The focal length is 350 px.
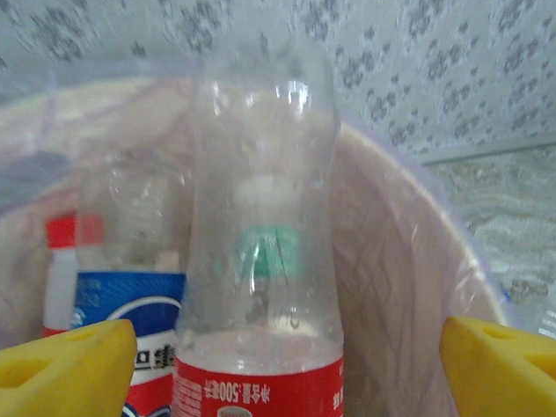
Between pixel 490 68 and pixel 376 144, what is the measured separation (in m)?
0.399

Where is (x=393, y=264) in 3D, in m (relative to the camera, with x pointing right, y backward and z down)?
(0.060, -0.179, 0.029)

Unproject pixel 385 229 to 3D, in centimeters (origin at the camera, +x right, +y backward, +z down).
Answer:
(5.6, -17.7, 1.1)

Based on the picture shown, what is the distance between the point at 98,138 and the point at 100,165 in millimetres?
17

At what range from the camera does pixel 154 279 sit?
0.577 feet

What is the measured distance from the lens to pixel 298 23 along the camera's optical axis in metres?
0.330

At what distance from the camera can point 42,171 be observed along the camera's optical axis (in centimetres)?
18.9

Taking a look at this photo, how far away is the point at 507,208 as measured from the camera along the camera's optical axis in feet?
1.709

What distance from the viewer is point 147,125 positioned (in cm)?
19.8

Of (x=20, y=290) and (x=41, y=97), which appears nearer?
(x=41, y=97)

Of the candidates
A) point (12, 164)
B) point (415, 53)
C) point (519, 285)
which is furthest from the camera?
point (519, 285)

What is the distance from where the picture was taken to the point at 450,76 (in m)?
0.445

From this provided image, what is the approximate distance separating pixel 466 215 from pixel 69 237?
506mm

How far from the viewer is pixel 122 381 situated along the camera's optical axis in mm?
88

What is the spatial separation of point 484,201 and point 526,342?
525 millimetres

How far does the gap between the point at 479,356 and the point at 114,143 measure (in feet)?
0.647

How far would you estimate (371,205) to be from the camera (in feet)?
0.586

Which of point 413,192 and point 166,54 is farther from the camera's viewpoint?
point 166,54

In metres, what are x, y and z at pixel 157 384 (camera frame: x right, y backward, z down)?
(-0.057, -0.162, 0.083)

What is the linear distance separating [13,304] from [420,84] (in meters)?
0.474

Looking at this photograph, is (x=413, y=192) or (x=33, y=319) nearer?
(x=413, y=192)

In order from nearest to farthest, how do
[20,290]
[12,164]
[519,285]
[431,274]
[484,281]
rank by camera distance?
[484,281]
[431,274]
[12,164]
[20,290]
[519,285]

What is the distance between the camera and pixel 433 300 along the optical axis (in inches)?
6.08
